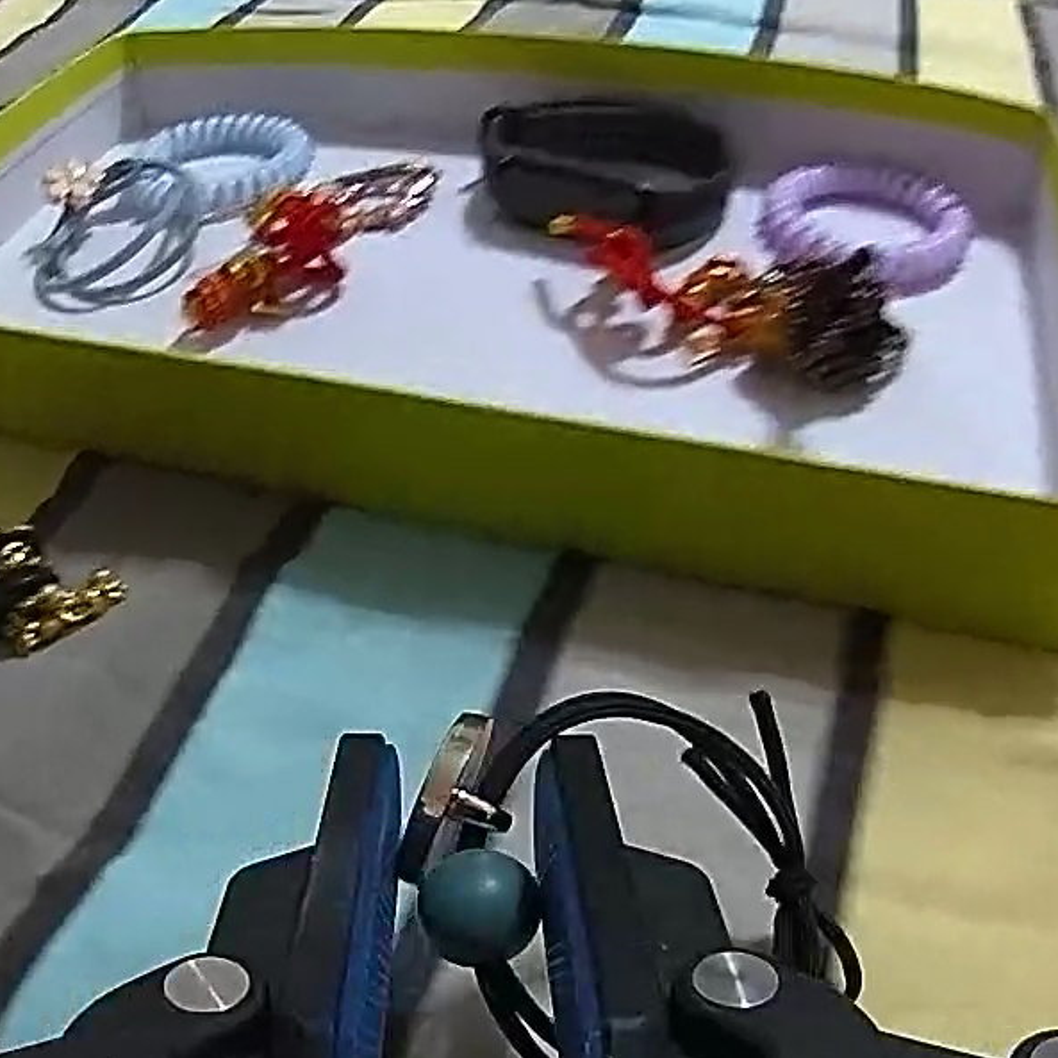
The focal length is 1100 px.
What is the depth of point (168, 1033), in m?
0.073
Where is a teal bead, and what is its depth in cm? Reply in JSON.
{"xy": [479, 905], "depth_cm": 11.0}
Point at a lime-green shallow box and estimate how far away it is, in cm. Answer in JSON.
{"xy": [607, 430], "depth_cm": 16.6}
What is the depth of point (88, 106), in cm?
31.2
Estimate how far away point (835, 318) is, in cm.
20.5
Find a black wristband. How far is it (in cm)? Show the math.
Position in the image: (646, 188)
Endpoints: (480, 144), (730, 189)
Span in pixels = sqrt((730 - 480)^2 + (189 - 144)^2) = 254 px
True span ≈ 6.1 cm
Distance = focal length * true span / span in pixels = 1100 * 6.1 / 254 = 26.4 cm
